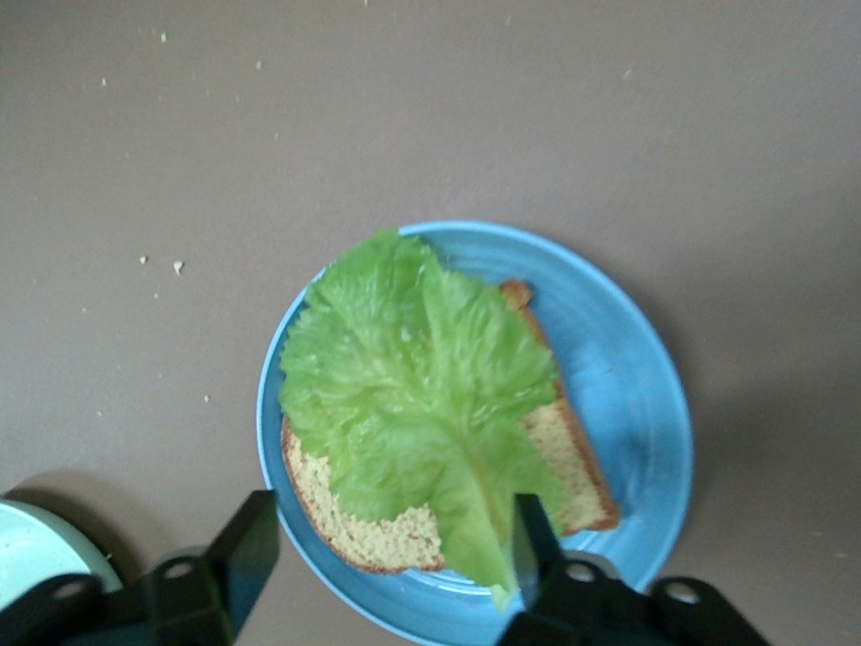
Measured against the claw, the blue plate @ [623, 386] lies right.
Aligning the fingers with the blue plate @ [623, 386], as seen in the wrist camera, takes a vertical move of 0.026 m up.
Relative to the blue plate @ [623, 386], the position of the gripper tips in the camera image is lower.
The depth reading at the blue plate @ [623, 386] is 0.222 m.
